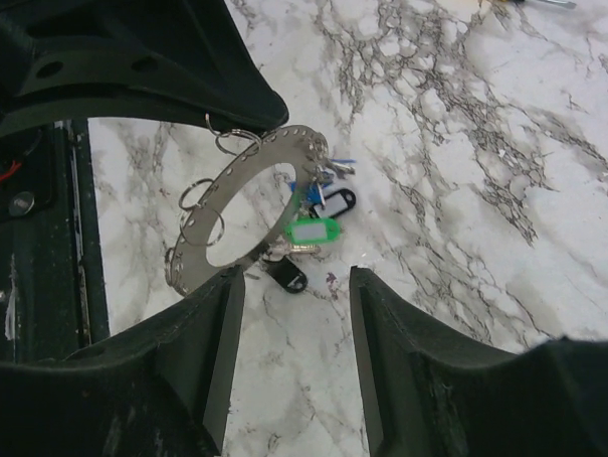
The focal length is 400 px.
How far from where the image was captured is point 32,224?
1.405 ft

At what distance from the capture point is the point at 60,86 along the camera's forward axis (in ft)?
0.441

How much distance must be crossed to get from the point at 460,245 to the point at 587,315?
107mm

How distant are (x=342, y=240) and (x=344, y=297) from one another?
52 millimetres

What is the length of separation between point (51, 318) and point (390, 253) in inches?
12.93

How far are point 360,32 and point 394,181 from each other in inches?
7.85

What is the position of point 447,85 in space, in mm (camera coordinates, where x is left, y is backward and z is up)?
(-148, -401, 148)

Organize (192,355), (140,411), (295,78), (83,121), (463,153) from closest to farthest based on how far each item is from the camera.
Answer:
1. (140,411)
2. (192,355)
3. (463,153)
4. (295,78)
5. (83,121)

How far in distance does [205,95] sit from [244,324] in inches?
8.95

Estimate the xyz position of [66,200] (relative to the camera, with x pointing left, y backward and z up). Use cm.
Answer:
(26.1, -43.4, 3.0)

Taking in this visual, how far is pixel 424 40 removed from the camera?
0.429 metres

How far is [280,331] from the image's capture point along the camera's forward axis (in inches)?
13.25

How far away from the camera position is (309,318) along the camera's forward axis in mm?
336

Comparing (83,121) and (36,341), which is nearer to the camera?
(36,341)

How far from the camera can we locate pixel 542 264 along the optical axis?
12.52 inches

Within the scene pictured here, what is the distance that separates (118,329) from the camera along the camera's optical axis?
1.196 ft

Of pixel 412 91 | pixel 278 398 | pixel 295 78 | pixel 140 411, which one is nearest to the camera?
pixel 140 411

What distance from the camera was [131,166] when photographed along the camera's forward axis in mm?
436

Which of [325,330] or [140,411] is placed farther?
[325,330]

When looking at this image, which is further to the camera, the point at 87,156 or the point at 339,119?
the point at 87,156

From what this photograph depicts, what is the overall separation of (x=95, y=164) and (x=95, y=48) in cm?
37.2

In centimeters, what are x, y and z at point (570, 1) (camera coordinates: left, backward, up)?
(-28.4, -40.9, 24.1)

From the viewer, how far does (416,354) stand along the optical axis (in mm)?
68
